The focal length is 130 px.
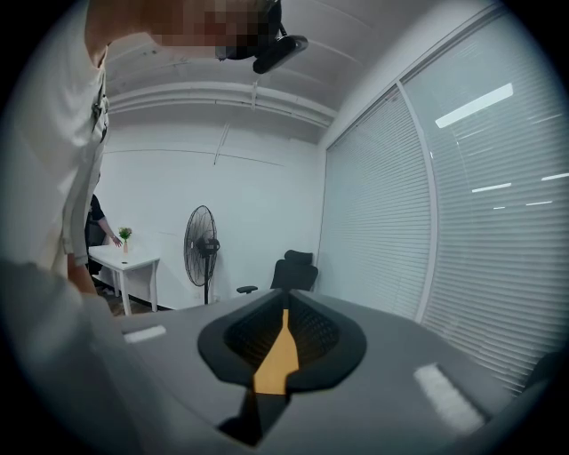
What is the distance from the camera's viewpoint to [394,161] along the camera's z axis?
0.65 meters

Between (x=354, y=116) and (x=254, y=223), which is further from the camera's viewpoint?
(x=254, y=223)

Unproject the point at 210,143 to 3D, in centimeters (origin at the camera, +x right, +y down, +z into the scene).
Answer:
(-101.9, -109.1, 150.4)

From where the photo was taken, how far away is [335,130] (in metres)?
1.33

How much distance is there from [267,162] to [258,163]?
11.9 cm

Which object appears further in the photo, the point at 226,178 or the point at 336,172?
the point at 226,178

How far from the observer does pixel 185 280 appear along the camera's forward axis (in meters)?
1.36

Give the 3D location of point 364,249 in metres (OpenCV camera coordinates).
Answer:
(0.538, 0.171, 0.844)

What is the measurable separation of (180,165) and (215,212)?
83.1cm

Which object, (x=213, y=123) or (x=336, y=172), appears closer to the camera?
(x=336, y=172)

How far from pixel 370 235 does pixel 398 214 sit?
0.784ft

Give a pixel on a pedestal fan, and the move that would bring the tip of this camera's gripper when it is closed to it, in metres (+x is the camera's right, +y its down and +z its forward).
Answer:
[201,238], offset (-0.827, 0.086, 1.085)

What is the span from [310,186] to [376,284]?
1404 millimetres

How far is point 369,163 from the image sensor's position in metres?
0.86

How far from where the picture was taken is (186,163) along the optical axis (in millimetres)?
1428

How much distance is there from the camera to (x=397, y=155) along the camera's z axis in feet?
2.04

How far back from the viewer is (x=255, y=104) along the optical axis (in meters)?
1.26

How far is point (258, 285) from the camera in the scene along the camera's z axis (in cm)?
155.6
